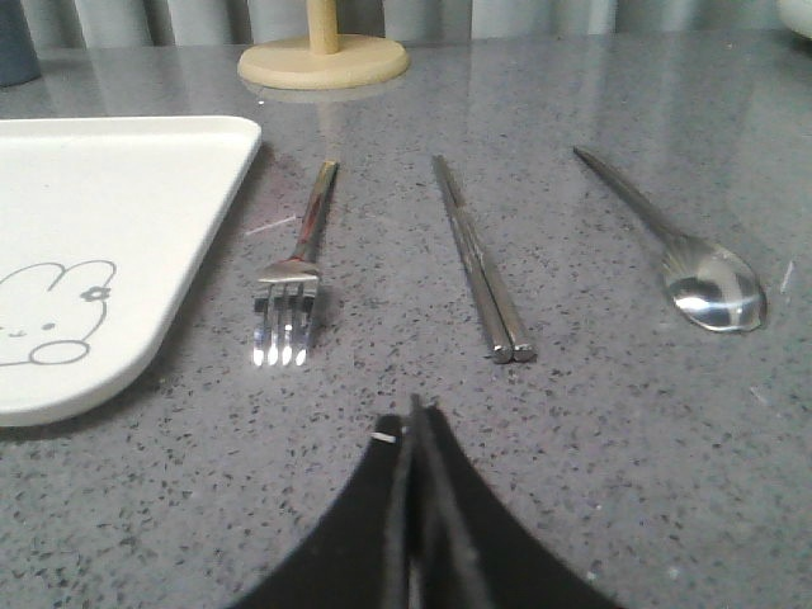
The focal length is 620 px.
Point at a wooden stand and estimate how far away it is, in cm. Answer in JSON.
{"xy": [327, 60], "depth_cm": 53.5}
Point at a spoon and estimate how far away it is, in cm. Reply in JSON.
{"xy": [712, 284], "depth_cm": 24.5}
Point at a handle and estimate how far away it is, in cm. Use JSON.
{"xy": [314, 218], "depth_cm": 30.6}
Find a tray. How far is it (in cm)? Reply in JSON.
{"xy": [114, 203], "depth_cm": 32.9}
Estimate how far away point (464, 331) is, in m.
0.23
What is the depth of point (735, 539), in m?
0.16
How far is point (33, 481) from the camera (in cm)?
17.9
